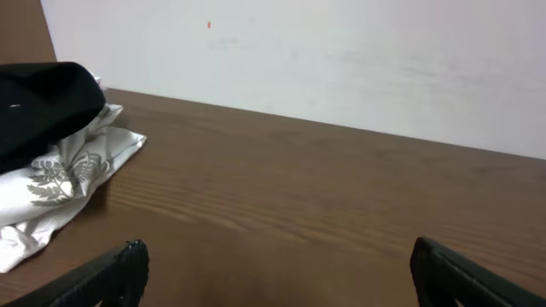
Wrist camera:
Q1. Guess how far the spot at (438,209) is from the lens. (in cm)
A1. About 40.3cm.

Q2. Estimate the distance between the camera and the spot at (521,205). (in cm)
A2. About 43.8cm.

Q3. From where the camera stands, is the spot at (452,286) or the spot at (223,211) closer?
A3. The spot at (452,286).

